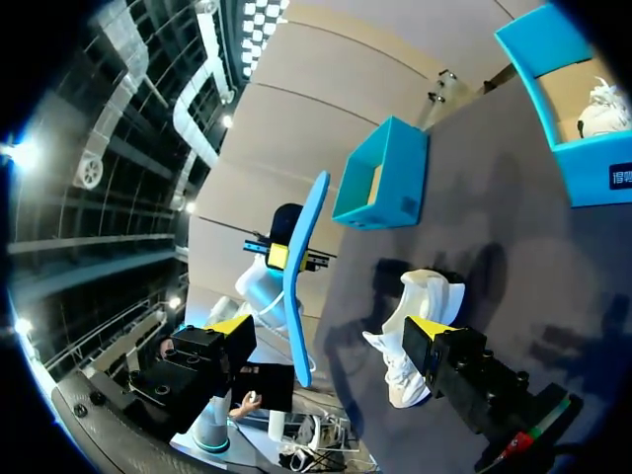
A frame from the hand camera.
depth at the surface at <390, 397>: 12.6 in
the surface at <166, 173> or the surface at <379, 196> nearer camera: The surface at <379, 196>
distance from camera to the surface at <197, 161>: 189.8 in
closest to lens, the surface at <343, 152> or the surface at <412, 383>: The surface at <412, 383>
the surface at <406, 359> depth from viewpoint: 11.3 in
